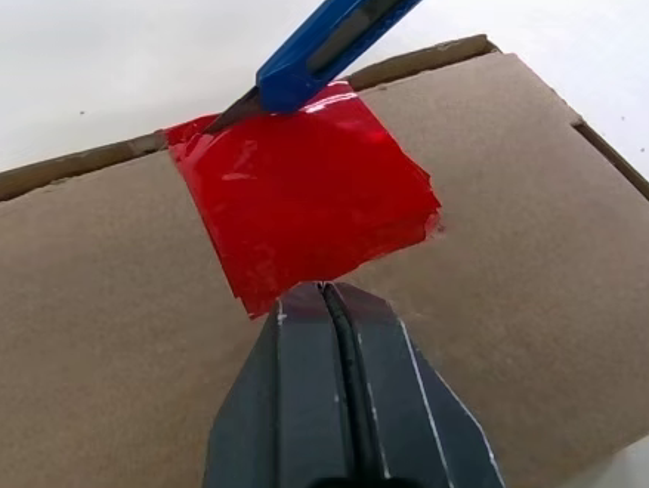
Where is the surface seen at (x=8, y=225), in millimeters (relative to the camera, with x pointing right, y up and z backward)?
(-63, 4, -112)

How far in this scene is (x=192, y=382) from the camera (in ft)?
0.319

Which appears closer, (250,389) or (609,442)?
(250,389)

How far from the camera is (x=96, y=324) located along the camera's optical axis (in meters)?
0.103

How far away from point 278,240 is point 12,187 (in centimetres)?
6.0

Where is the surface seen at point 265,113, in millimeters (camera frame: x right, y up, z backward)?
(-14, 31, -139)

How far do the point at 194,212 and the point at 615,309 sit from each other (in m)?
0.085

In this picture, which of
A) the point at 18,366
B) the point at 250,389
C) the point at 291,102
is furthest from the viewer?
the point at 291,102

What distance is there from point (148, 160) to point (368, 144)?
0.050 metres

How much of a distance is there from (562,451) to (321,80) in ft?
0.301

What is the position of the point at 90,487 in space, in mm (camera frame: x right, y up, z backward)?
(-37, -39, -88)

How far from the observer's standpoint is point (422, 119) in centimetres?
14.5

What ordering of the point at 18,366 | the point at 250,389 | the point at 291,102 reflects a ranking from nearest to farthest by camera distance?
the point at 250,389 < the point at 18,366 < the point at 291,102

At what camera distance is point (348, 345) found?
71 mm

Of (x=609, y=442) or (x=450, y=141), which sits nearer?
(x=609, y=442)

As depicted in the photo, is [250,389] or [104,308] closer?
[250,389]

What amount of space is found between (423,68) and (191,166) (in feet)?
0.255

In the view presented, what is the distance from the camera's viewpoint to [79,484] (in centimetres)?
8.8

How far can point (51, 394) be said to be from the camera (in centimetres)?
9.6

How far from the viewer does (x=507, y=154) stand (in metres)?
0.140

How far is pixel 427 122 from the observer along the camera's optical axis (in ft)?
0.473

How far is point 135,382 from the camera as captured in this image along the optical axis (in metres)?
0.098

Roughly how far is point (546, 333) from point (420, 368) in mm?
51
